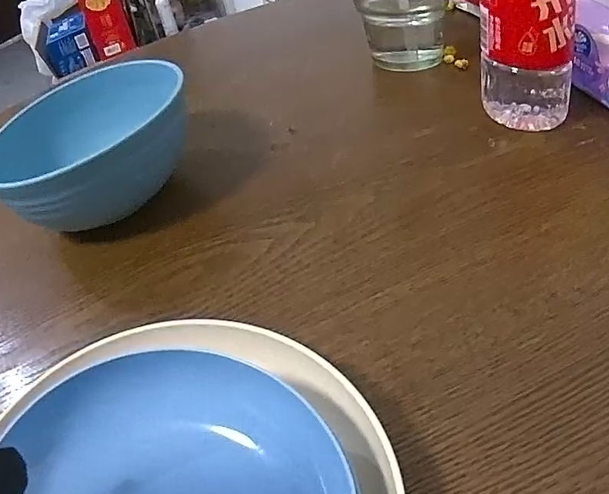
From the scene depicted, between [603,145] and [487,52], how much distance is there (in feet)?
0.32

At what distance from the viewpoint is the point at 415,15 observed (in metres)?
0.43

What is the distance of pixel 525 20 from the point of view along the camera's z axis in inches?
12.44

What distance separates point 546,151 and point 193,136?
0.26 meters

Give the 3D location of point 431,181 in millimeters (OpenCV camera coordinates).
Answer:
(76, -42, 343)

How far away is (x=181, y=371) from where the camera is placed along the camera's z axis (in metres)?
0.21

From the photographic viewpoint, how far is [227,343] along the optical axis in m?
0.24

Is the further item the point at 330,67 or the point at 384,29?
the point at 330,67

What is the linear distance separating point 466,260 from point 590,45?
0.21 metres

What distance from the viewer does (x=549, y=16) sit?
0.31 meters

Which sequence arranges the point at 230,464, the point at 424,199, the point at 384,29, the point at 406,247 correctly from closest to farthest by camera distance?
1. the point at 230,464
2. the point at 406,247
3. the point at 424,199
4. the point at 384,29

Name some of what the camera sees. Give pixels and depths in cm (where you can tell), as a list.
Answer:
- larger white plate [381, 441]: 18.8 cm
- water glass [397, 8]
- red-labelled bottle [525, 16]: 31.4 cm
- blue plate [184, 441]: 20.7 cm

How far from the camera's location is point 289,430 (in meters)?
0.20

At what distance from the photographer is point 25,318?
322 millimetres

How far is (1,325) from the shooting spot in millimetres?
322

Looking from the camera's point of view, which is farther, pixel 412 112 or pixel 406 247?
pixel 412 112

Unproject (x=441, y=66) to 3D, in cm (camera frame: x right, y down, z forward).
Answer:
(11.2, -15.6, 46.1)

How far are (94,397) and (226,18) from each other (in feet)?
1.84
